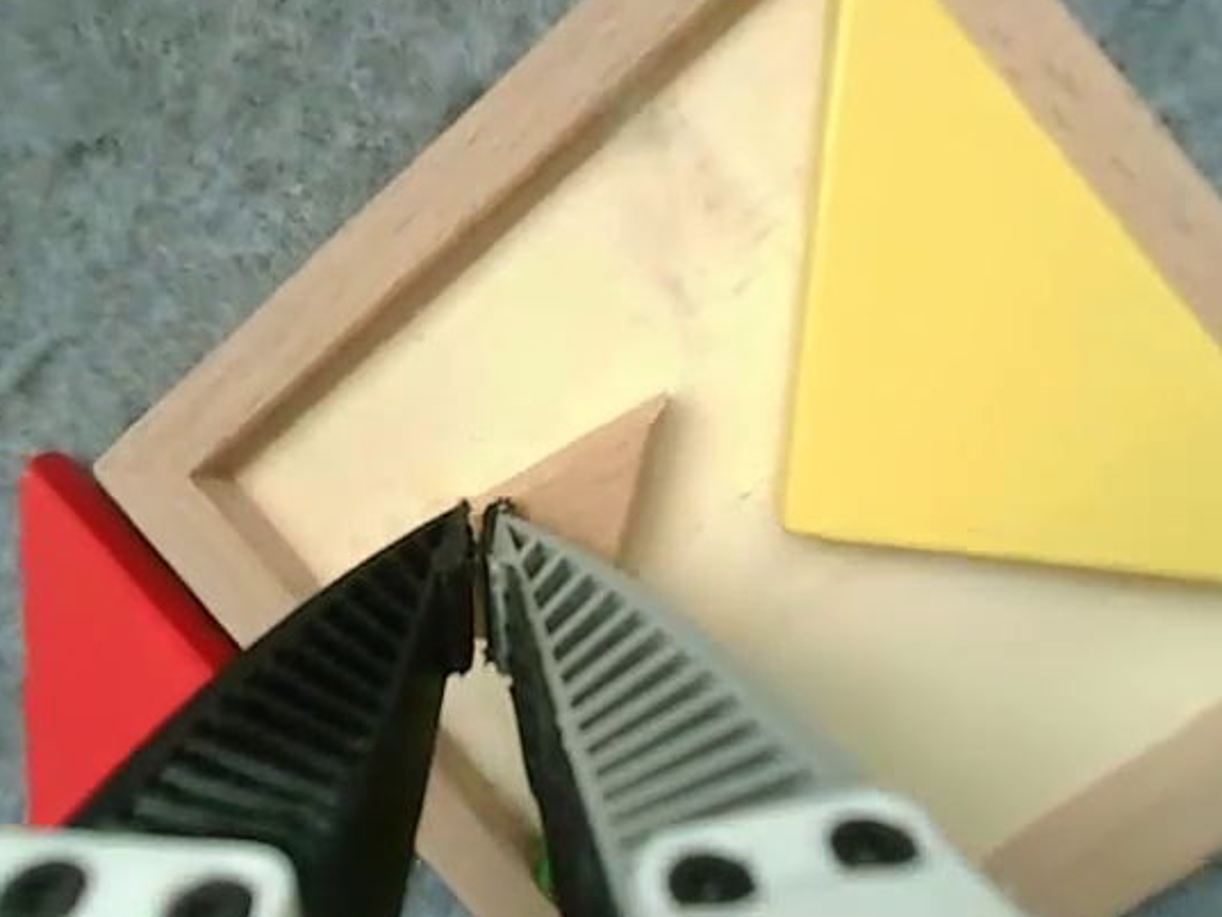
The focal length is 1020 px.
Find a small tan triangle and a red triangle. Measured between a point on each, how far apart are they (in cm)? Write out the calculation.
Small tan triangle: at (579, 490), depth ≈ 12.4 cm
Red triangle: at (124, 642), depth ≈ 13.5 cm
Gap across the image ≈ 6.3 cm
Depth gap = 13.5 − 12.4 = 1.1 cm
Straight-line distance = √(gap across the image² + depth gap²) = √(6.3² + 1.1²) = 6.4 cm
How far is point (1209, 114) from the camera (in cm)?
11.6
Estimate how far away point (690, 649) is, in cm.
9.9
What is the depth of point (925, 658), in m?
0.128
